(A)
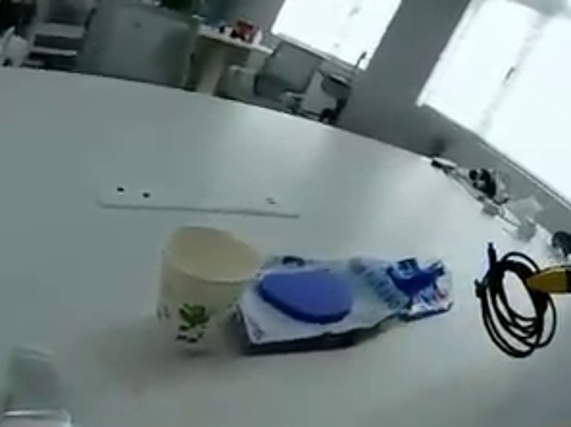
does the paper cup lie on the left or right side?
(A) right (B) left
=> B
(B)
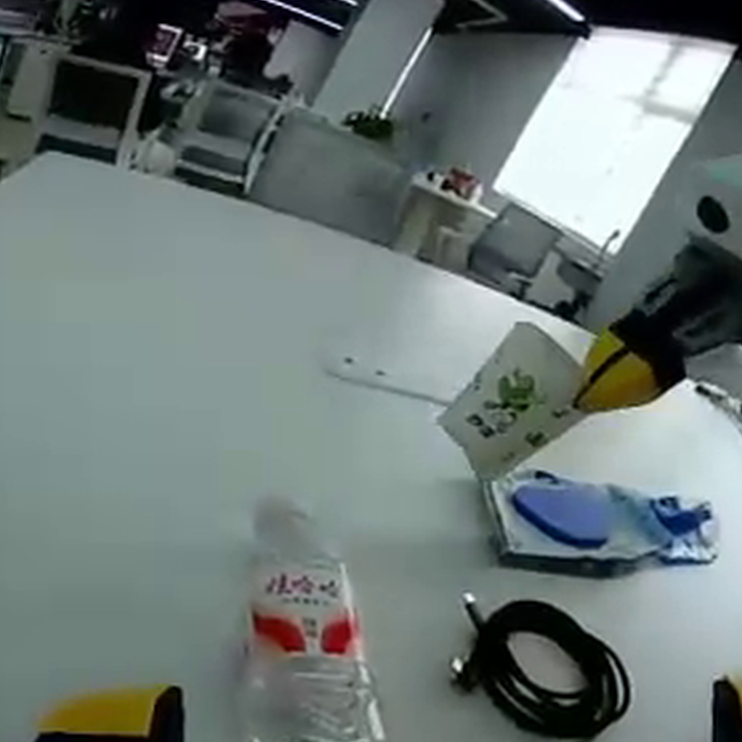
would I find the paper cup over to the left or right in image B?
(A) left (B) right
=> B
